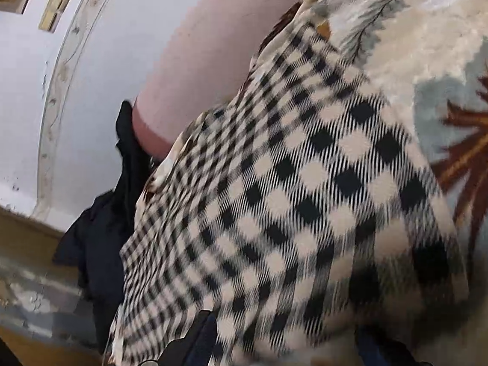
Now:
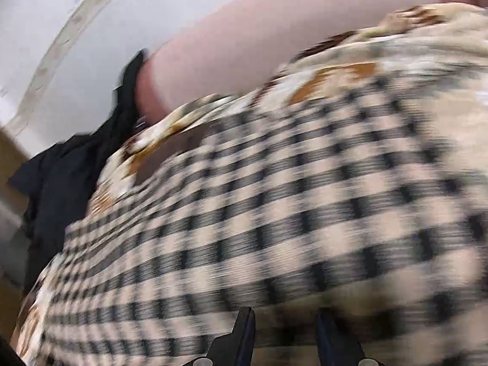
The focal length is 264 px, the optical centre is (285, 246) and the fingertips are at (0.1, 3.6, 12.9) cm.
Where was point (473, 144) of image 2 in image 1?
[430, 52]
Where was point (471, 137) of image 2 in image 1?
[426, 46]
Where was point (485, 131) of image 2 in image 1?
[437, 35]
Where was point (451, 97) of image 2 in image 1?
[398, 20]
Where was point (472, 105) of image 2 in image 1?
[418, 18]
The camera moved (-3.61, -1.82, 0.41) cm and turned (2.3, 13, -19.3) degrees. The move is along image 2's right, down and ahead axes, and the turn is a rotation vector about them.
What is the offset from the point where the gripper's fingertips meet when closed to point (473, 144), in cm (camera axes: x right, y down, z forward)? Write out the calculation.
In image 1: (430, 52)
Lens distortion: too large to triangulate
Depth by eye ≈ 16.3 cm
Right of the camera ≈ 15.3 cm
Down from the camera ≈ -8.3 cm
From the fingertips = (right, down, depth) - fingertips = (15.3, -8.3, 16.3) - (0.1, 3.6, 12.9) = (15.2, -11.9, 3.4) cm
Is that point where the fingertips would close? no
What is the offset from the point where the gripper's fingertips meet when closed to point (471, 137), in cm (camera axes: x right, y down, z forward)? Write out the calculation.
In image 1: (426, 46)
Lens distortion: too large to triangulate
Depth by eye ≈ 16.6 cm
Right of the camera ≈ 15.5 cm
Down from the camera ≈ -9.1 cm
From the fingertips = (right, down, depth) - fingertips = (15.5, -9.1, 16.6) - (0.1, 3.6, 12.9) = (15.4, -12.7, 3.7) cm
Is that point where the fingertips would close? no
